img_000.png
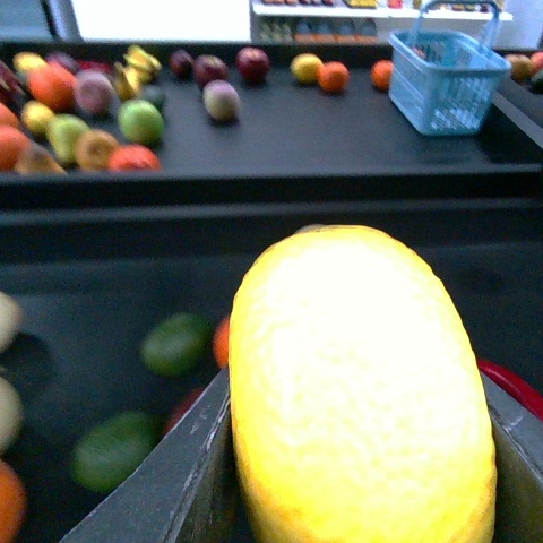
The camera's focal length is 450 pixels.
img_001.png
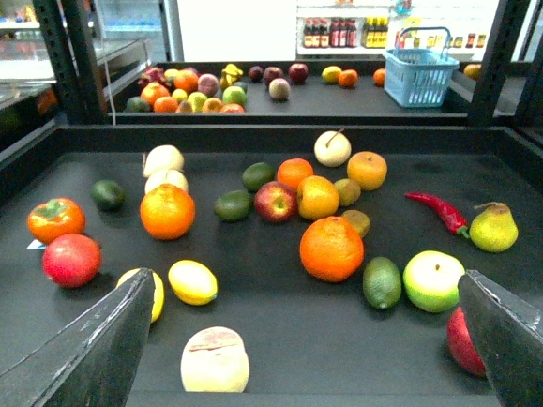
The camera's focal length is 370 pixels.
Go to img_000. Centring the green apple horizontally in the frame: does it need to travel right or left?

right

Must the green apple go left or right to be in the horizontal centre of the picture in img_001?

left

